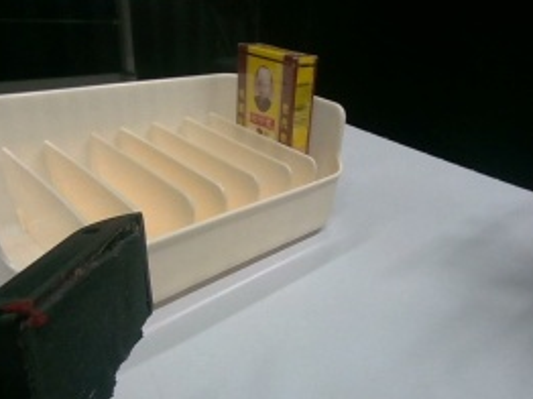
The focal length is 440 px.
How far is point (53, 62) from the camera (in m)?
1.73
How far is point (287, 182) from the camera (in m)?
0.29
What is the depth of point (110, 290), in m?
0.07
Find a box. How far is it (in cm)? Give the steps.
Pixel: (277, 72)
Endpoints: (269, 135), (278, 48)
Span in the image = √((278 − 269)² + (135 − 48)²) = 87 px
Physical span ≈ 6.3 cm
Distance = focal length × physical span / span in the image = 440 × 6.3 / 87 = 31.9 cm
